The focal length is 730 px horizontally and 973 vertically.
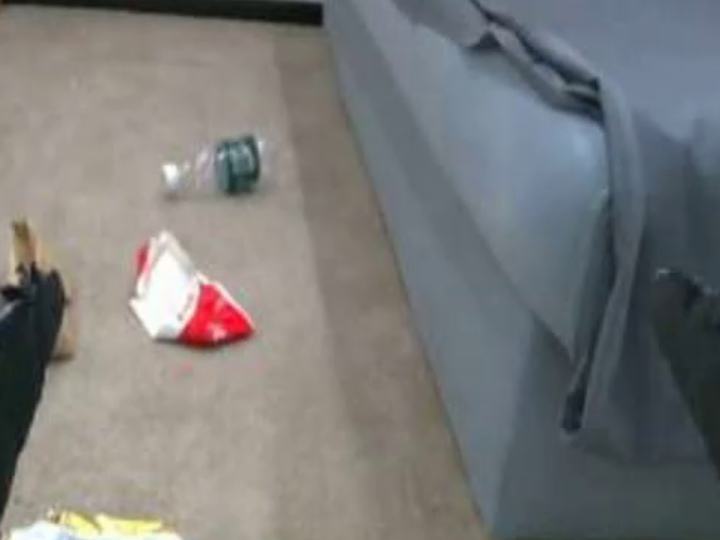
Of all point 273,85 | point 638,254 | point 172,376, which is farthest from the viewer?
point 273,85

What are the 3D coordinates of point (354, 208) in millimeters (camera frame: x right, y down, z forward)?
(-11, -72, 1137)

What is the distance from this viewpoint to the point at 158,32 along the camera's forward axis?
1743 mm

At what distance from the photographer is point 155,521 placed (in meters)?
0.61

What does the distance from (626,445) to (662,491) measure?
0.15 metres

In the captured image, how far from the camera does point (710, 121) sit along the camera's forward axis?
1.625ft

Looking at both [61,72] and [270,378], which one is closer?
[270,378]

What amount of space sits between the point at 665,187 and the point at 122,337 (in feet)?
1.89

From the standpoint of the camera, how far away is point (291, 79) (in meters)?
1.58

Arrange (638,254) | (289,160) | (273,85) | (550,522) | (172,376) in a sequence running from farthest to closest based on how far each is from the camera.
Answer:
(273,85), (289,160), (172,376), (550,522), (638,254)

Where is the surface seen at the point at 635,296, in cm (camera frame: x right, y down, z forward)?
(17.8, 1.3, 48.5)

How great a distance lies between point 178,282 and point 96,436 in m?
0.19

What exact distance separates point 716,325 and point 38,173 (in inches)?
44.36

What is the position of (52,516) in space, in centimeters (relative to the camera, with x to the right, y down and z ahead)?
(-26.0, 15.7, 58.9)

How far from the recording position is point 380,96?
1072mm

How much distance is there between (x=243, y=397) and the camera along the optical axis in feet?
2.49

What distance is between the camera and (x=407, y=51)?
888mm

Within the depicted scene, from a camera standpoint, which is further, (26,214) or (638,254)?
(26,214)

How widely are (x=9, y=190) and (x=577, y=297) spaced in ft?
2.84

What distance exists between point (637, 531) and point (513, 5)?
1.244ft

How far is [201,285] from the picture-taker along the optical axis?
839 mm

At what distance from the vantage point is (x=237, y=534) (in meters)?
0.62
